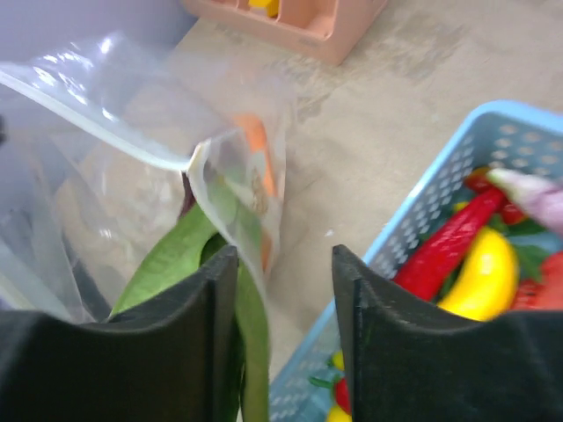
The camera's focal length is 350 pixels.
How far back from the lens is point (24, 41) in inches? Digits only.
17.7
is point (298, 202) closer than 30 inches to the camera
Yes.
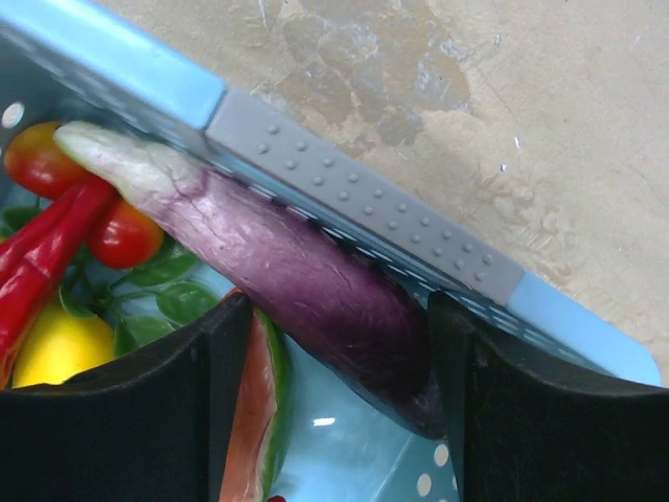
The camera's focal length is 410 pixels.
How far back from the lens is point (320, 191) in inches? Digits only.
3.5
is point (310, 408) closer than 10 inches to the camera
Yes.
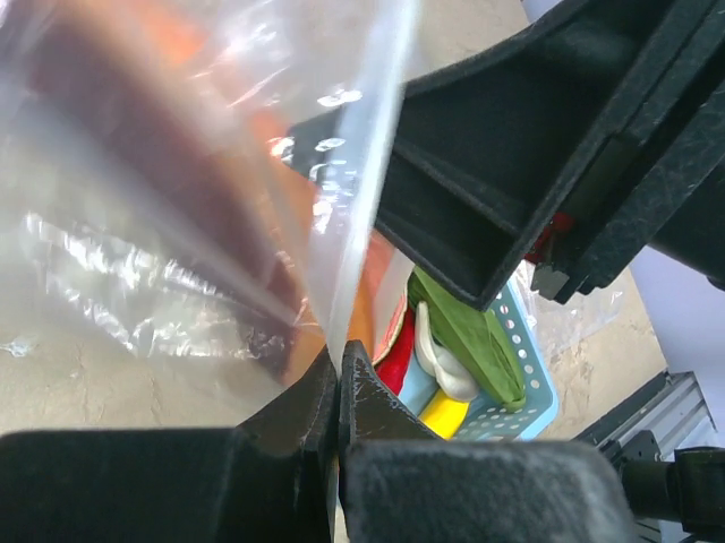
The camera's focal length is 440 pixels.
How far back from the lens is point (437, 111) in inches? Digits only.
4.4
is point (14, 424) closer than 23 inches to the camera
Yes.
